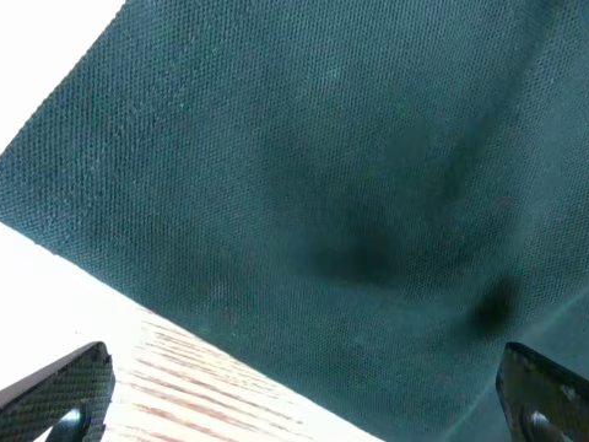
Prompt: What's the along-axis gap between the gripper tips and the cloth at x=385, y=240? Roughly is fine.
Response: 25 mm

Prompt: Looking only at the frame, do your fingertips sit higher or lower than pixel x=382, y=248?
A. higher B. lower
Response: B

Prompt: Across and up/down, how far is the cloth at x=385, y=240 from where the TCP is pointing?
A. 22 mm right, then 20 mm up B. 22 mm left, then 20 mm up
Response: A

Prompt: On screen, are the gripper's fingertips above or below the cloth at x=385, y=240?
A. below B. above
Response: A

